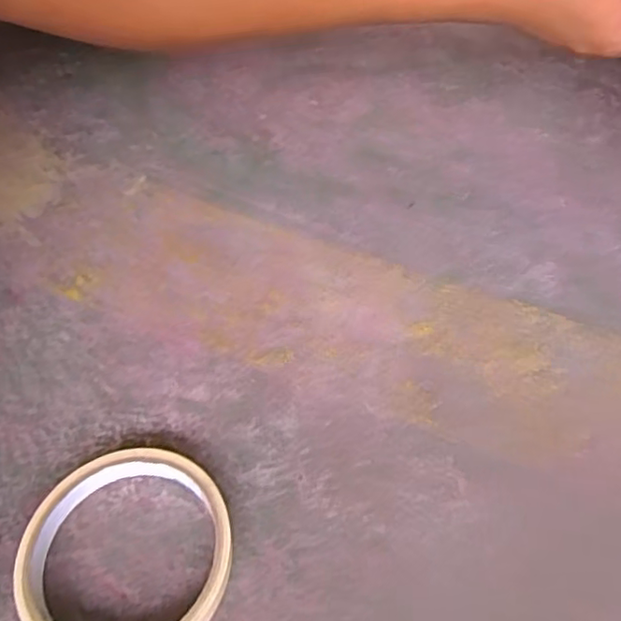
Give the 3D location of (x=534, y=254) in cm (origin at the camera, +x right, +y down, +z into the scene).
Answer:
(16.2, -4.1, 42.1)

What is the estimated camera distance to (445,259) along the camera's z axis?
1.354ft

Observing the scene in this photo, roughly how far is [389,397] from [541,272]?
0.149 metres

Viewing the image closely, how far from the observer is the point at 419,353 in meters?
0.371

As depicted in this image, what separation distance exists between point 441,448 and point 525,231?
0.187 metres

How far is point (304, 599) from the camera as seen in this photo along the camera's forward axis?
0.295 metres

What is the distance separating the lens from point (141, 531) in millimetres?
310

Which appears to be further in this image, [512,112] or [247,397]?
[512,112]

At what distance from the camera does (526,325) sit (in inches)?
15.16

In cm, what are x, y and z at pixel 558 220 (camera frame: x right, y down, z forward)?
(18.9, -6.9, 44.1)

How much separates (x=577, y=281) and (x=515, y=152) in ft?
0.448

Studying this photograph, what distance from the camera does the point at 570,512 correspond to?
12.66 inches

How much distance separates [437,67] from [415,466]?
381 millimetres

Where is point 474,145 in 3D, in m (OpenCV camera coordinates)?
(0.138, -0.138, 0.481)

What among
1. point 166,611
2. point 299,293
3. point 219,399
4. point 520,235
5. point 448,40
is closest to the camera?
point 166,611

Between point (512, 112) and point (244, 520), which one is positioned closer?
point (244, 520)

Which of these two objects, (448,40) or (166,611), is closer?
(166,611)

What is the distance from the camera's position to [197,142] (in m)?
0.466

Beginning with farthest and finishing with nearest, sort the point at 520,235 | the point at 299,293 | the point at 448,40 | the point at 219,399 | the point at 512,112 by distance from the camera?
the point at 448,40 > the point at 512,112 > the point at 520,235 > the point at 299,293 > the point at 219,399

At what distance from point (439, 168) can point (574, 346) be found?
6.80 inches

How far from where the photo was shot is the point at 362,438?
1.113ft

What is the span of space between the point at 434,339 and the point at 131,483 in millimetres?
189

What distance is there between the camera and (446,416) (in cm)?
34.9
